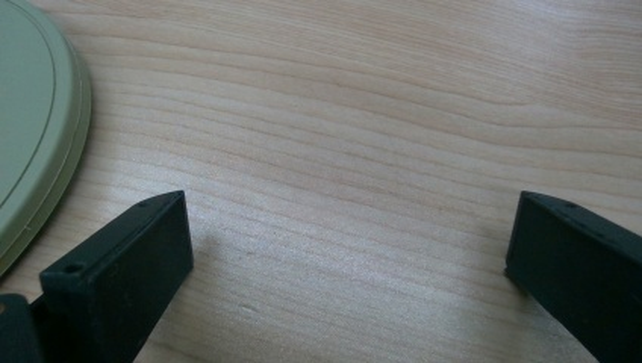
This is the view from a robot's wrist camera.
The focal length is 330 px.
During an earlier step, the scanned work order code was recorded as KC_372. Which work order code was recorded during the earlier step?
The recorded work order code was KC_372.
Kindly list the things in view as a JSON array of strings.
["pale green round-edged object", "left dark gripper finger", "right dark gripper finger", "wood-grain surface"]
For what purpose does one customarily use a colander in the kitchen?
A colander is customarily used to drain liquid from foods such as pasta or washed vegetables.
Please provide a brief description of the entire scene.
The view shows a light wood-grain surface with a pale green, round-edged object partly visible at the left. Two dark gripper fingers extend into view from the lower left and lower right, with nothing held between them.
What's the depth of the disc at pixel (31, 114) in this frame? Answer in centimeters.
10.2
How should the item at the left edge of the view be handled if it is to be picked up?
The gripper should be repositioned so that the whole item is visible, and the item should then be grasped gently by its rim.
